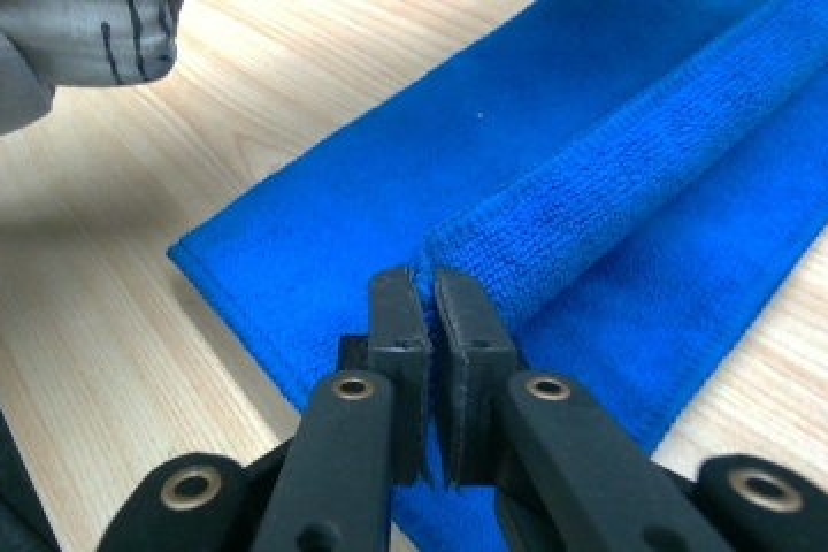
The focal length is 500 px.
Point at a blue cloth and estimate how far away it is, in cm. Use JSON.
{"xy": [615, 164], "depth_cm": 13.8}
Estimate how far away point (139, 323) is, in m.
0.176
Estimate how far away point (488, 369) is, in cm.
7.6
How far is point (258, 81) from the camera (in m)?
0.247
